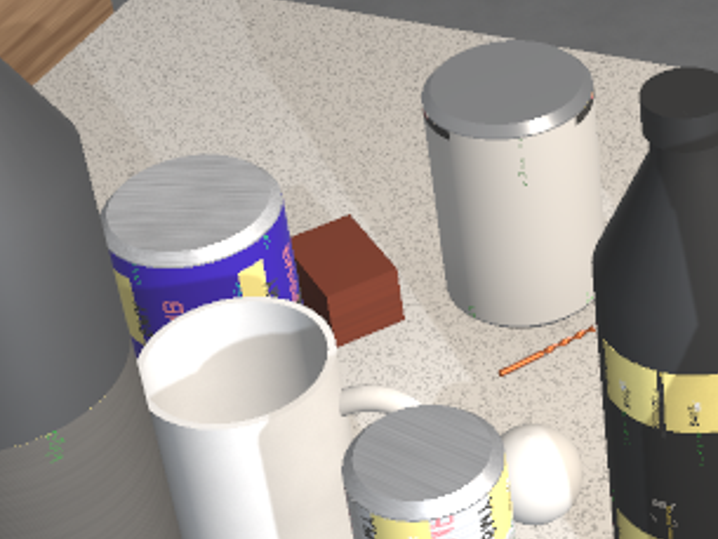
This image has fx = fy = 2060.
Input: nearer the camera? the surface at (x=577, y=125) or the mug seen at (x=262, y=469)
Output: mug seen at (x=262, y=469)
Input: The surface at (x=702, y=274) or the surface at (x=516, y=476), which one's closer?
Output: surface at (x=702, y=274)
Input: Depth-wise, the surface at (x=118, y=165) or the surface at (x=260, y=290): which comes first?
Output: surface at (x=260, y=290)
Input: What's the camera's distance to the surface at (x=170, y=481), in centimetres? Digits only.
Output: 75.9
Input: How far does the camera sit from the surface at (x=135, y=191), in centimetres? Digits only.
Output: 84.6
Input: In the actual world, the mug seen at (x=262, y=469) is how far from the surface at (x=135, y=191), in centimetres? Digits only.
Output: 15.8
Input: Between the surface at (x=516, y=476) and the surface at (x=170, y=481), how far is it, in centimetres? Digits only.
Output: 13.4
